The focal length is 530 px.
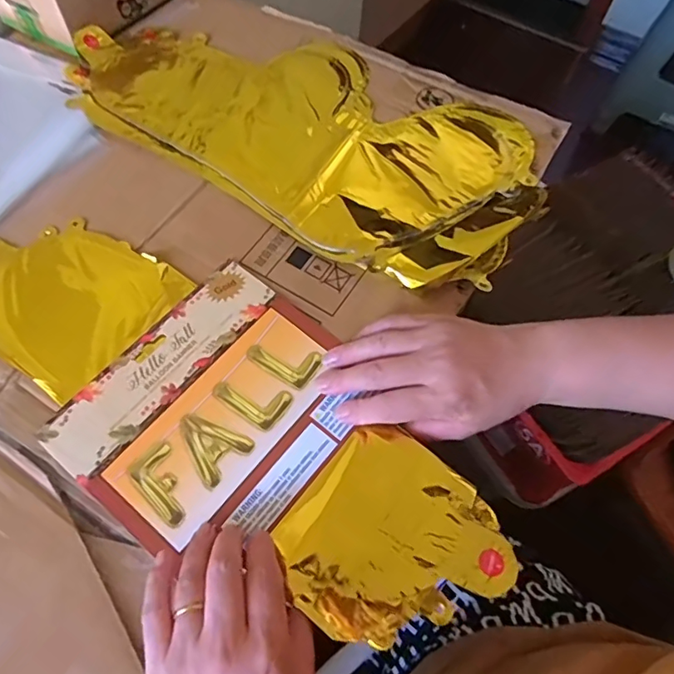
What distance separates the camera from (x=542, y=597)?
48.8 centimetres

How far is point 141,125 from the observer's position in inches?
19.28

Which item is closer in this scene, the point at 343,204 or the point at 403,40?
the point at 343,204

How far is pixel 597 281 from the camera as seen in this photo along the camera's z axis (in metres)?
0.76

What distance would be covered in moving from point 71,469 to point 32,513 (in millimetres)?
34

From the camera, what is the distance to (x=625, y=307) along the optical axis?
744 mm

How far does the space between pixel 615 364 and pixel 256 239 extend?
0.912 feet

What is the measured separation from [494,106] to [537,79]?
1.58 meters

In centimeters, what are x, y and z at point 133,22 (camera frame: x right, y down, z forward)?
(-23.4, -35.9, 58.8)

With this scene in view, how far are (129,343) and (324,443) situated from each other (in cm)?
16.2

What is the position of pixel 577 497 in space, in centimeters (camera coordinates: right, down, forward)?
(32.7, 21.9, 74.1)

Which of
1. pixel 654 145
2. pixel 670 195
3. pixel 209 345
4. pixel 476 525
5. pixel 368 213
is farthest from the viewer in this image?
pixel 654 145

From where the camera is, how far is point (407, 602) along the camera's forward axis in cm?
32.7

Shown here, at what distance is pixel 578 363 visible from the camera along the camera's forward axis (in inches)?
13.95

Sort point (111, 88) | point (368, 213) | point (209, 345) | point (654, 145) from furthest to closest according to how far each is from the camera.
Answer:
point (654, 145) > point (111, 88) > point (368, 213) > point (209, 345)

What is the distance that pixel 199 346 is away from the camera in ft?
1.25

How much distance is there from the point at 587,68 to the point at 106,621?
6.951ft

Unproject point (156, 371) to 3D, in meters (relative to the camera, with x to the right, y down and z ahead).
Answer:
(-0.131, 0.025, 0.370)

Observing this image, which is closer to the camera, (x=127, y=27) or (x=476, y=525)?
(x=476, y=525)

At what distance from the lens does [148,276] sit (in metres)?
0.40

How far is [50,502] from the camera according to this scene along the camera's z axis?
32.6 cm

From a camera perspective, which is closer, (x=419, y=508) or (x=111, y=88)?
(x=419, y=508)

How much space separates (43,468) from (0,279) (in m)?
0.16
